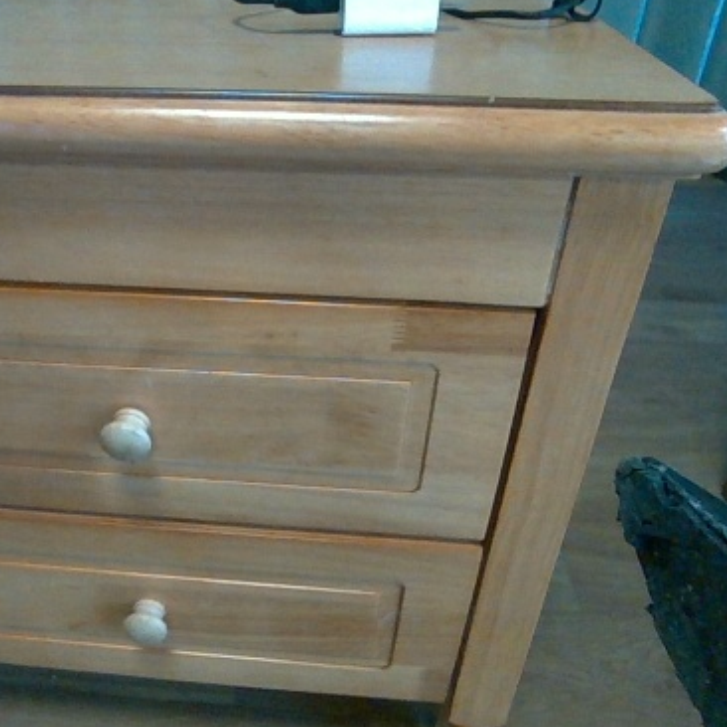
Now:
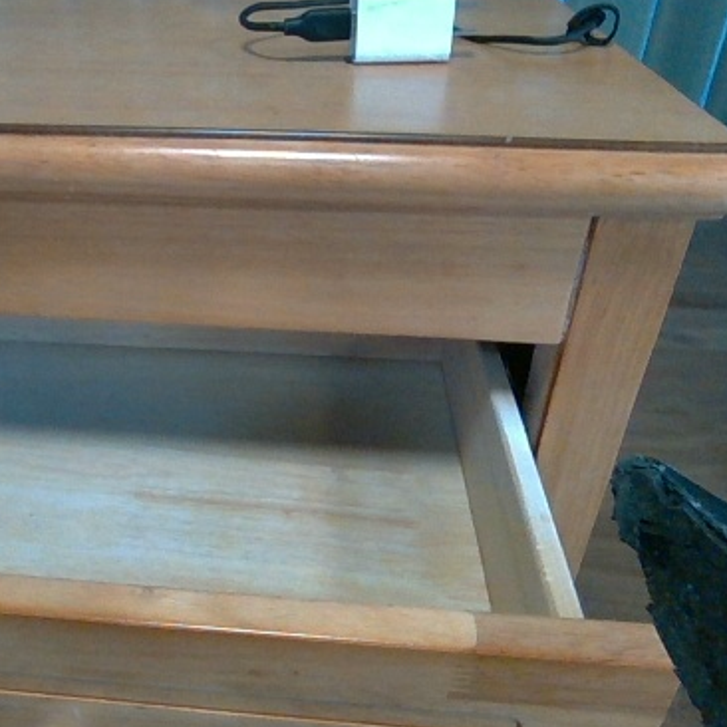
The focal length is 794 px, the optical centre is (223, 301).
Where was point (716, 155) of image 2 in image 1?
[692, 115]
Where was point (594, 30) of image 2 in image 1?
[578, 6]
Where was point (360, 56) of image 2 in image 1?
[348, 29]
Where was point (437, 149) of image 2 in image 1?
[422, 109]
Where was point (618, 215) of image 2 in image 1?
[599, 175]
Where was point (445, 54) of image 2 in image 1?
[432, 28]
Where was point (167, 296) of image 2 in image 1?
[158, 259]
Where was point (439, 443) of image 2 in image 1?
hidden
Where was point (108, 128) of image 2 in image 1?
[100, 89]
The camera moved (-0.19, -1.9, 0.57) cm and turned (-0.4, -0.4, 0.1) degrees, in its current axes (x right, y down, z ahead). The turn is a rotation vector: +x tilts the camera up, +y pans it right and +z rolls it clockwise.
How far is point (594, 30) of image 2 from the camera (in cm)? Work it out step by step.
Same point in image 1: (578, 6)
Lens distortion: small
Without the rotation = (578, 6) rotated by (0.4, 0.4, -0.1) degrees = (585, -2)
Parallax in y = -2 − 30 = -32 px
Pixels from centre = -2 − 301 = -303 px
Depth = (focal length × move down − pixels from centre × move ahead) ÷ parallax = (794 × (-1.9) − (-303) × 0.57) ÷ (-32) = (-1508.6 − (-172.71)) ÷ (-32) = -1335.89 ÷ (-32) = 41.7 cm
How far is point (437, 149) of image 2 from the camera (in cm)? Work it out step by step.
Same point in image 1: (422, 109)
Lens distortion: small
Without the rotation = (422, 109) rotated by (0.4, 0.4, -0.1) degrees = (428, 102)
Parallax in y = 102 − 149 = -47 px
Pixels from centre = 102 − 301 = -199 px
Depth = (focal length × move down − pixels from centre × move ahead) ÷ parallax = (794 × (-1.9) − (-199) × 0.57) ÷ (-47) = (-1508.6 − (-113.43)) ÷ (-47) = -1395.17 ÷ (-47) = 29.7 cm
